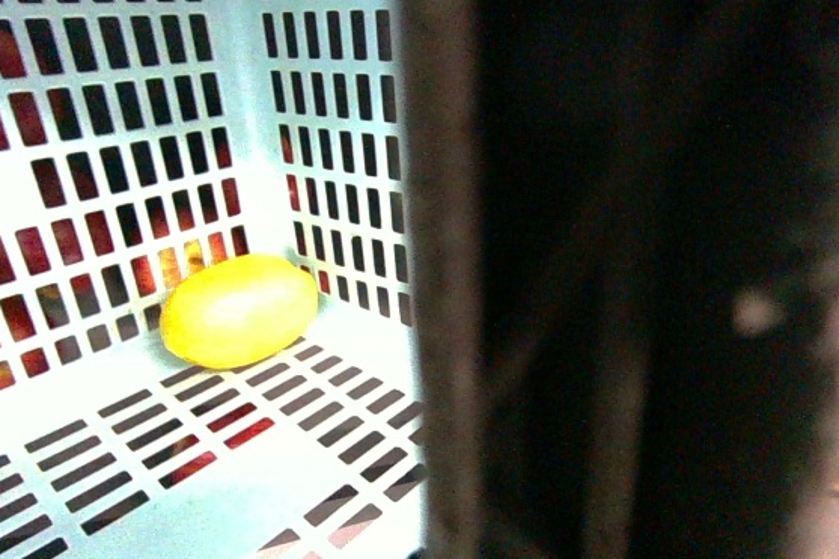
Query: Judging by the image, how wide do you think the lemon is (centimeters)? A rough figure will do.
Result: ~6 centimetres
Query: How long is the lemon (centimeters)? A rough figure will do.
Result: ~8 centimetres
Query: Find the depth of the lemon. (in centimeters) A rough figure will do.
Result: ~31 centimetres
